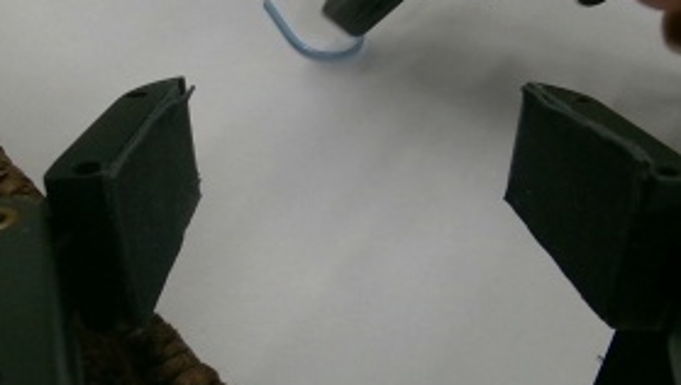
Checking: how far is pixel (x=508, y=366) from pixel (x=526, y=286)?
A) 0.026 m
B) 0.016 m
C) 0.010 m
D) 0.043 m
D
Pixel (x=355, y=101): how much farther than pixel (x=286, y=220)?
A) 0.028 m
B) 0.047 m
B
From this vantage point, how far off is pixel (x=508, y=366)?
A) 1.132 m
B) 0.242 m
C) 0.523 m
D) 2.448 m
B
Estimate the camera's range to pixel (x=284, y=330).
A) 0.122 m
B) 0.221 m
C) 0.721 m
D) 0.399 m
B
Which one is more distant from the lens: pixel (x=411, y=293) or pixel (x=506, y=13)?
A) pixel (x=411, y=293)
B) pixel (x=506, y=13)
B
